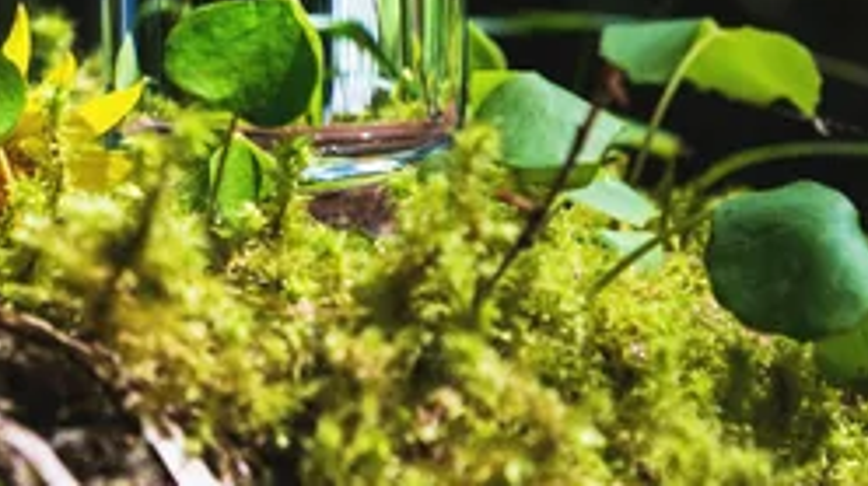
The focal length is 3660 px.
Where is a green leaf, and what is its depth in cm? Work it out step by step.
Pixel: (719, 61)
Endpoints: (603, 40), (817, 78)
Apparent size = sqrt((817 - 603)^2 + (78 - 40)^2) = 217 px
True size: about 3.4 cm
Depth = focal length * true size / apparent size = 3660 * 3.4 / 217 = 57.3 cm
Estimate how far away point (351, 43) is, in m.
0.552
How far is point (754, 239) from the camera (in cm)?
50.6
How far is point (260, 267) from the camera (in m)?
0.515
